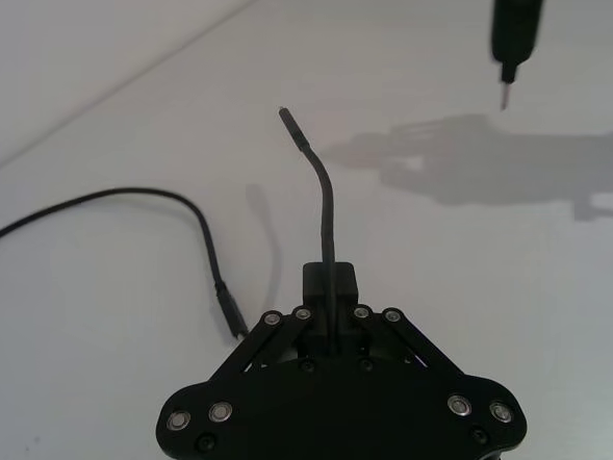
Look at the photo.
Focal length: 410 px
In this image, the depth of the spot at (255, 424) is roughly 9.6 centimetres.
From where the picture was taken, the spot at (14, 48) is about 35.9 centimetres away.
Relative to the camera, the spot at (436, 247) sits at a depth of 23.5 centimetres.
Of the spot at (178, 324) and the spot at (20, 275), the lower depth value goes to the spot at (178, 324).
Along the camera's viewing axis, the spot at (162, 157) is 35.2 centimetres out.
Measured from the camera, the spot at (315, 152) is 31.9 centimetres away.
